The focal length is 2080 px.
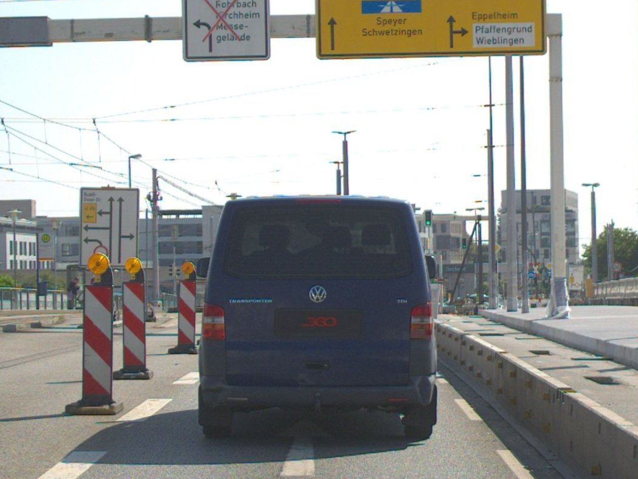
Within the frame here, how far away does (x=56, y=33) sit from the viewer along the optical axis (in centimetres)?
5318

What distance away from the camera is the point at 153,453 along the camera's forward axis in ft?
50.9

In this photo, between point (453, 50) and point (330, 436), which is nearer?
point (330, 436)

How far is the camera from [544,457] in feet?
50.1

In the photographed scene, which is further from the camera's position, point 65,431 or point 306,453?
point 65,431

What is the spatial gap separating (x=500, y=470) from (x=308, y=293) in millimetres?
2059

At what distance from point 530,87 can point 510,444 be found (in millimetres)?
58136

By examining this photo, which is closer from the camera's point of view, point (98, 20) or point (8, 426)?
point (8, 426)

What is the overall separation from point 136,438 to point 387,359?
244 centimetres

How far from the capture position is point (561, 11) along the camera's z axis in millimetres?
52496

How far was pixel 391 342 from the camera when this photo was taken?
1542 cm

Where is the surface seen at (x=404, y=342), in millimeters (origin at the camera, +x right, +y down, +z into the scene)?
(637, 761, 15417)

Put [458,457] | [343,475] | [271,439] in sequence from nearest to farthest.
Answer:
1. [343,475]
2. [458,457]
3. [271,439]

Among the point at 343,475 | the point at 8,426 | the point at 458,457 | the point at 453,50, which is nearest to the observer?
the point at 343,475

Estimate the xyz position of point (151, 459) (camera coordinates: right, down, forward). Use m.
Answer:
(-1.21, 1.57, 14.94)

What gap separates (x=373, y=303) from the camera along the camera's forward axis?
15442 millimetres

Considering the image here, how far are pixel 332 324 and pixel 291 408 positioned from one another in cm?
69

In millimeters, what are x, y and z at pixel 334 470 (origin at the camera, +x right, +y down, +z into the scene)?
(105, 1560, 14189)

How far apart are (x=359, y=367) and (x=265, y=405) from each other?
751 millimetres

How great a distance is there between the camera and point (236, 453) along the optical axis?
1541 cm

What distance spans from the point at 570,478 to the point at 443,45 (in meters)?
39.4

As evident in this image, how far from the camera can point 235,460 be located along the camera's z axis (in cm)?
1497

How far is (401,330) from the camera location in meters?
15.4
